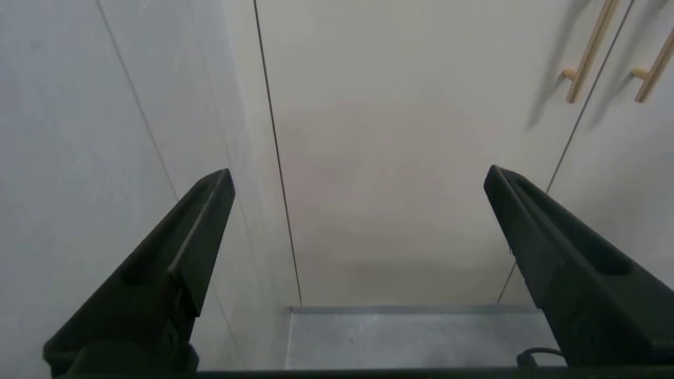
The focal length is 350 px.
[request] Let me check the distance from the floor at (400, 337) to the spot at (339, 120).
[reply] 50.2 cm
[request] Say which is nearer to the lens: the floor at (400, 337) or the handles at (591, 51).
[reply] The handles
[request] Depth-wise, which is further back, the spot at (482, 101) or the spot at (437, 176)?
[reply] The spot at (437, 176)
[request] Could you work out the distance between the spot at (422, 321) and the handles at (591, 51)?
[reply] 57.0 cm
[request] If you measured straight from the spot at (248, 30) to the spot at (482, 101) with a ruler, what would you get?
[reply] 27.7 cm
[request] If I'm looking through this camera, how far away is the spot at (475, 214)?
[reply] 52.3 cm
[request] distance from camera to the spot at (422, 321)?
[reply] 72.6 cm
[request] Give me the range from the camera to the spot at (339, 120).
[reply] 41.5 cm
